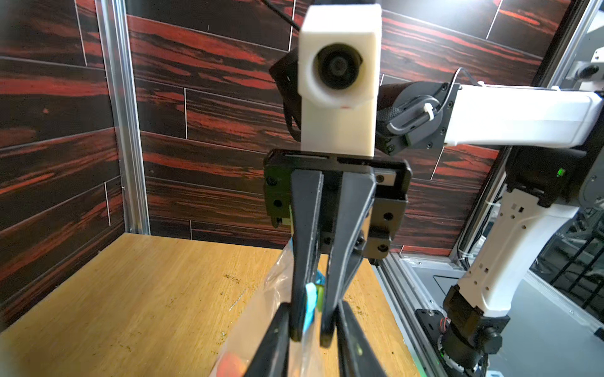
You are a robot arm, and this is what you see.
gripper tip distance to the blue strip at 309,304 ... 0.1 inches
